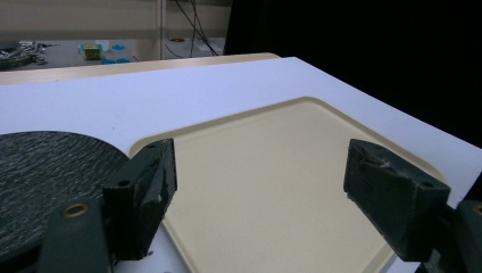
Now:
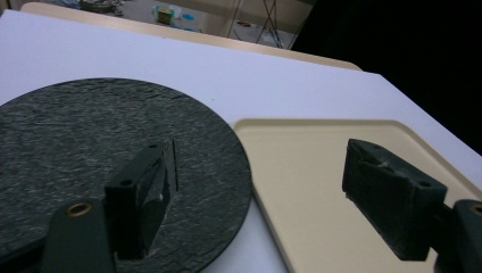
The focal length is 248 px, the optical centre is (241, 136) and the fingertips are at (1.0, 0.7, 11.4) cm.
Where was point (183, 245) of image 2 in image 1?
out of view
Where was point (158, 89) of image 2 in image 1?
[40, 135]
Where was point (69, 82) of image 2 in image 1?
out of view
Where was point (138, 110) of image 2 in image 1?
[18, 164]
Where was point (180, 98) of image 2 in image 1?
[66, 138]
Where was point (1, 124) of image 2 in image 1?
out of view
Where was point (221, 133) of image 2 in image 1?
[112, 160]
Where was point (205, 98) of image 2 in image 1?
[104, 129]
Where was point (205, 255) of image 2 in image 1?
out of view
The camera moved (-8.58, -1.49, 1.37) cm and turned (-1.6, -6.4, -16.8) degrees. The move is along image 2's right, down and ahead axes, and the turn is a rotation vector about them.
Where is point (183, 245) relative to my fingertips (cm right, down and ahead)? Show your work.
In image 1: out of view, so can't triangulate
Depth: about 17.7 cm
Right of the camera = (x - centre x) * depth / focal length = (183 - 241) * 17.7 / 248 = -4.1 cm
Down from the camera = (y - centre y) * depth / focal length = (245 - 136) * 17.7 / 248 = 7.8 cm
Offset = (right, down, depth) - fingertips = (-4.1, 7.8, 17.7) - (1.0, 0.7, 11.4) = (-5.1, 7.1, 6.3) cm
Between the fingers? no
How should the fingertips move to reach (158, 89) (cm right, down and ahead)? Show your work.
In image 1: (40, 135)
Lens distortion: small
Corrected for the turn = (40, 135) rotated by (1.6, 6.4, 16.8) degrees = (90, 79)
Disparity in x = 90 - 158 = -68 px
Pixels from centre = 90 - 241 = -151 px
Depth = (focal length * move right - pixels from centre * move ahead) / disparity = (248 * (-8.58) - (-151) * 1.37) / (-68) = (-2127.84 - (-206.87)) / (-68) = -1920.97 / (-68) = 28.2 cm
Right of the camera = (x - centre x) * depth / focal length = (158 - 241) * 28.2 / 248 = -9.4 cm
Down from the camera = (y - centre y) * depth / focal length = (89 - 136) * 28.2 / 248 = -5.3 cm
Offset = (right, down, depth) - fingertips = (-9.4, -5.3, 28.2) - (1.0, 0.7, 11.4) = (-10.4, -6.0, 16.8) cm
Between the fingers? no
